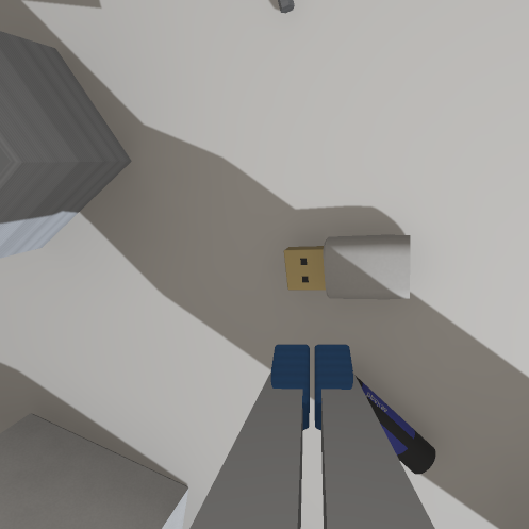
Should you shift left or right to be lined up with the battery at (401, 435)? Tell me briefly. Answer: With respect to the fingers, the battery at (401, 435) is located on the right.
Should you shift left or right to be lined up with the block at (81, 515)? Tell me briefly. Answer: With respect to the fingers, the block at (81, 515) is located on the left.
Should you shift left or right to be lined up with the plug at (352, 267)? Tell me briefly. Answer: With respect to the fingers, the plug at (352, 267) is located on the right.
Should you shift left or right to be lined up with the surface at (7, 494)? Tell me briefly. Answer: With respect to the fingers, the surface at (7, 494) is located on the left.
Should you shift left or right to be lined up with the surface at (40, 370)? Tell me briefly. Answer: With respect to the fingers, the surface at (40, 370) is located on the left.
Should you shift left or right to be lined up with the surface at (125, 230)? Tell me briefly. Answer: With respect to the fingers, the surface at (125, 230) is located on the left.
